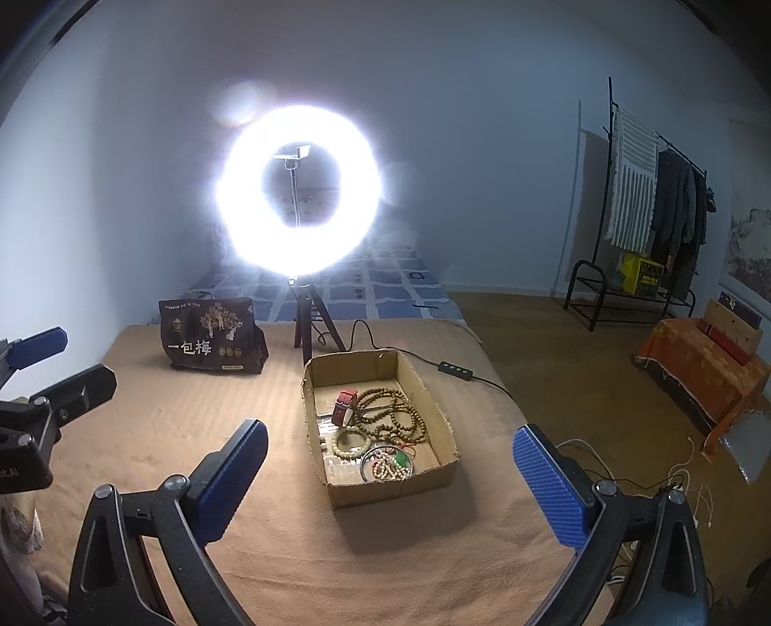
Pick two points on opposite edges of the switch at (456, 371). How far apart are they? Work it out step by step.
Real size ~ 7.4 cm
Edges: (438, 365), (472, 377)
Size in pixels = sqrt((472 - 438)**2 + (377 - 365)**2) = 36 px
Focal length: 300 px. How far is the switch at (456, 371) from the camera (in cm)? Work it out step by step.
Depth = focal length * real size / size in pixels = 300 * 7.4 / 36 = 61.7 cm
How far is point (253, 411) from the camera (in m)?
0.456
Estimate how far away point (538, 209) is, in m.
1.703
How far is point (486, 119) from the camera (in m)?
1.387
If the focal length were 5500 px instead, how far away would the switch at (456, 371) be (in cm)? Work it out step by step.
Depth = focal length * real size / size in pixels = 5500 * 7.4 / 36 = 1130.6 cm
